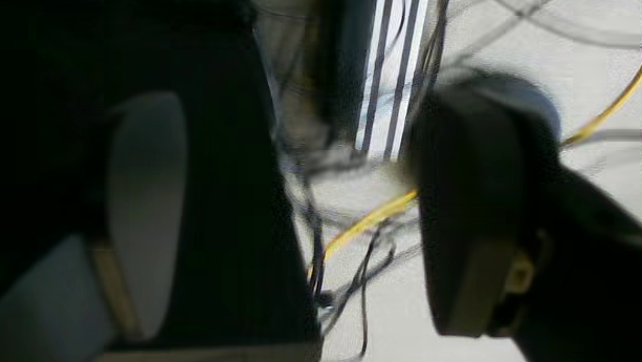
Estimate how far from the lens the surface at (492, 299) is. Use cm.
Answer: 8.6 centimeters
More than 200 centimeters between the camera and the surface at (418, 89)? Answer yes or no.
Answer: No
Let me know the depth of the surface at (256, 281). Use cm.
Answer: 26.4 centimeters
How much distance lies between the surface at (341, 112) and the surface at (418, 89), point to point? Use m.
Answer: 0.107 meters
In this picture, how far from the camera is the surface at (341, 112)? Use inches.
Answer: 27.5 inches
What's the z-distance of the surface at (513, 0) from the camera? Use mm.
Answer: 709 millimeters
